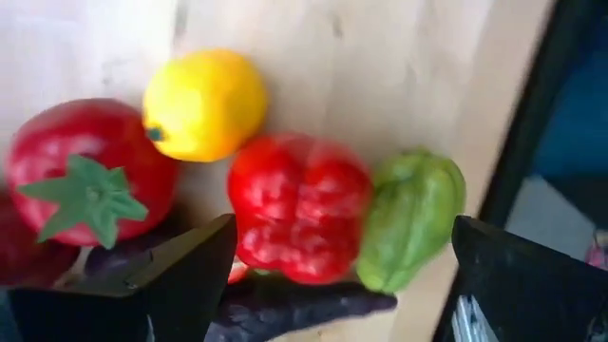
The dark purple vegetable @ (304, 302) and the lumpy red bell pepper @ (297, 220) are ninety-three millimetres apart.
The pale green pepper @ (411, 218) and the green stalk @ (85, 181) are one hundred seventy-one millimetres apart.
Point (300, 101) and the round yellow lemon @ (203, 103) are seventy-five millimetres apart.
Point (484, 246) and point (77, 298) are ninety-four millimetres apart.
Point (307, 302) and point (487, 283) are one hundred forty-eight millimetres apart.
